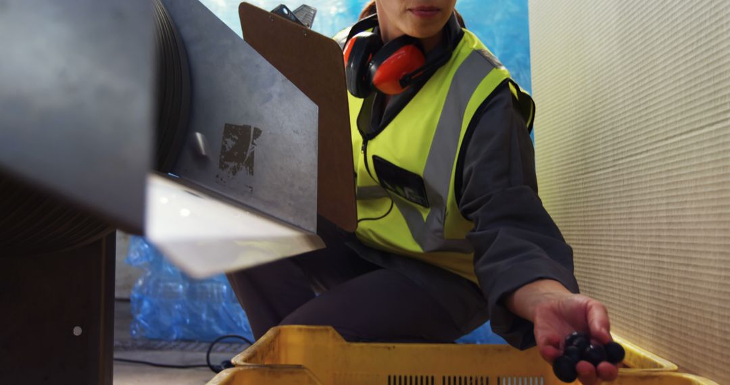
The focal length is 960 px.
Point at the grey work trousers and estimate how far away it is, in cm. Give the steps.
Position in the image: (344, 298)
Edge pixels: (230, 281), (462, 327)
Apparent size = √((462 - 230)² + (327 - 281)²) = 237 px
Physical size ≈ 35.6 cm
Depth = focal length · physical size / apparent size = 960 · 35.6 / 237 = 144.2 cm
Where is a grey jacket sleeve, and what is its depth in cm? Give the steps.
Position in the image: (507, 213)
Edge pixels: (492, 95), (527, 347)
Apparent size = √((527 - 492)² + (347 - 95)²) = 254 px
Physical size ≈ 31.7 cm
Depth = focal length · physical size / apparent size = 960 · 31.7 / 254 = 119.8 cm
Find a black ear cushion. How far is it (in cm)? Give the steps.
Position in the image: (361, 63)
Edge pixels: (355, 96), (367, 32)
Apparent size = √((367 - 355)² + (96 - 32)²) = 65 px
Physical size ≈ 9.9 cm
Depth = focal length · physical size / apparent size = 960 · 9.9 / 65 = 146.2 cm
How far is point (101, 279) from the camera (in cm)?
104.0
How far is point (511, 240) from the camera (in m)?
1.15
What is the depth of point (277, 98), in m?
1.03
